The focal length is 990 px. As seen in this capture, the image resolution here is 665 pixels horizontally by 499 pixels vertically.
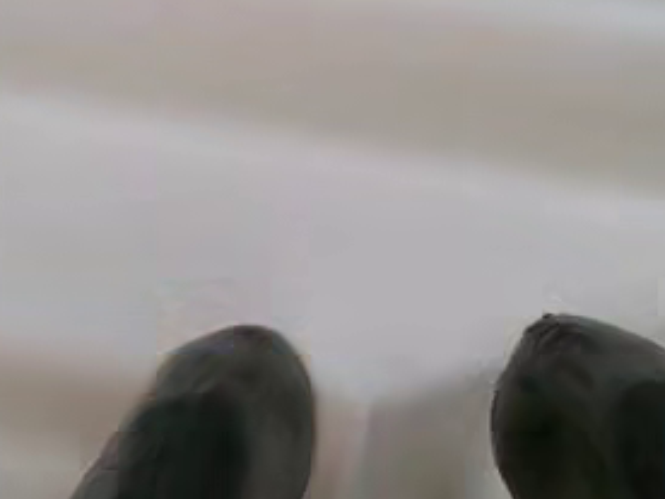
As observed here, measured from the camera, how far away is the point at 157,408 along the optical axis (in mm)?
75

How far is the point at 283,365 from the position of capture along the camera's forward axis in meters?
0.092

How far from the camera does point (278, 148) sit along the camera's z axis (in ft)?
0.485

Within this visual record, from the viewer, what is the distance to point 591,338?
0.295 ft

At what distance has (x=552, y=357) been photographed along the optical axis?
88mm

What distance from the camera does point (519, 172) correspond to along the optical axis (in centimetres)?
14.4

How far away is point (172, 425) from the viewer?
7.2 cm
